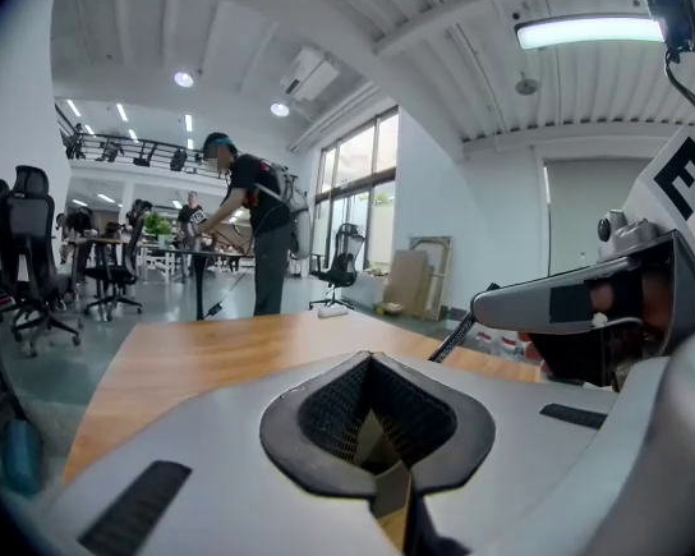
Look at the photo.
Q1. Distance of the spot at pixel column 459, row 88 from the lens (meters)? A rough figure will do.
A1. Approximately 1.21 meters

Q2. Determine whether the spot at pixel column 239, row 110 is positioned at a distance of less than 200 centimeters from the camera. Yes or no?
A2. No

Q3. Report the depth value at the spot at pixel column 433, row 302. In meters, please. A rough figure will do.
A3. Approximately 2.50 meters

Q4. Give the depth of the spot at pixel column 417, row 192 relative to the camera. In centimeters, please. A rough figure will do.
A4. Approximately 285 centimeters

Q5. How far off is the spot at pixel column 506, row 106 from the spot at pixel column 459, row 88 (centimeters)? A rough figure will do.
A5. Approximately 64 centimeters

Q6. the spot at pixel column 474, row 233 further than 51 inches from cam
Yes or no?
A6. Yes

